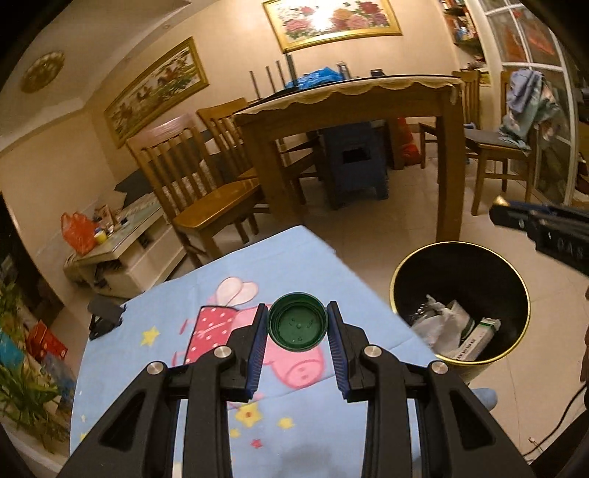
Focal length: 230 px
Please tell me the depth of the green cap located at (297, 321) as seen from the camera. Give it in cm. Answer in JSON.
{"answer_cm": 11.7}
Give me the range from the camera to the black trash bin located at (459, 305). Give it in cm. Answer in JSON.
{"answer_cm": 38.8}
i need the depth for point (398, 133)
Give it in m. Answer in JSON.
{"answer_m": 1.633}
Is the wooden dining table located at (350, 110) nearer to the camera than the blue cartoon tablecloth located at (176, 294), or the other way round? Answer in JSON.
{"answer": "blue cartoon tablecloth"}
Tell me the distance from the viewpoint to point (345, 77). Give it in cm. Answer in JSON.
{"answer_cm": 110.6}
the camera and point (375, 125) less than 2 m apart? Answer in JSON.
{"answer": true}
